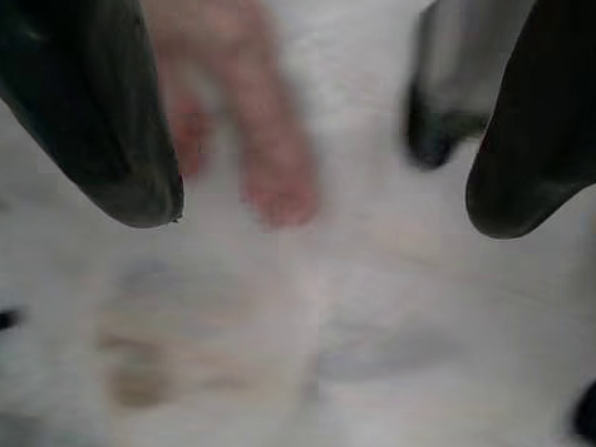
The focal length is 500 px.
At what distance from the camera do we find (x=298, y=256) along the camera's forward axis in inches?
25.68

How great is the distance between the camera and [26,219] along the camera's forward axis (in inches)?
31.75

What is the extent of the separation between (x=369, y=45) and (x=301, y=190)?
0.207 metres

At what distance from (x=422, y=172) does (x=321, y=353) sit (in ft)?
0.875

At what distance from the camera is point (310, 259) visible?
2.132ft

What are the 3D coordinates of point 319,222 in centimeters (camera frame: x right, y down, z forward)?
(2.7, 0.0, 64.5)

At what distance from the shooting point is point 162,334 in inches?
29.27

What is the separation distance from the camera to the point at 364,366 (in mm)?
644

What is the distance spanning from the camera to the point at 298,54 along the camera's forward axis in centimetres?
64.1

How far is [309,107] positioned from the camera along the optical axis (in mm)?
642

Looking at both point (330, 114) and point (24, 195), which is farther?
point (24, 195)

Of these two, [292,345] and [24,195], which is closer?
[292,345]

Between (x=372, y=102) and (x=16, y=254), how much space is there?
1.963 ft

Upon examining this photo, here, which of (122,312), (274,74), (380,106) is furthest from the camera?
(122,312)

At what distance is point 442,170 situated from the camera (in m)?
0.625

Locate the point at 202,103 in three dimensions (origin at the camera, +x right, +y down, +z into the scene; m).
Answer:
(-0.121, -0.152, 0.658)

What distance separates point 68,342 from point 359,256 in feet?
1.593

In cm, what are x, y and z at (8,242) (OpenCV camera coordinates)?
(-45.9, 3.2, 80.9)

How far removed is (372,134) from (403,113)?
5.4 centimetres

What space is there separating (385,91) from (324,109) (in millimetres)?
79

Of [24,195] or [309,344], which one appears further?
[24,195]

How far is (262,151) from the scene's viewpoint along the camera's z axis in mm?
530

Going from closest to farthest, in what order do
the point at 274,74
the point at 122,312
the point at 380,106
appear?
1. the point at 274,74
2. the point at 380,106
3. the point at 122,312
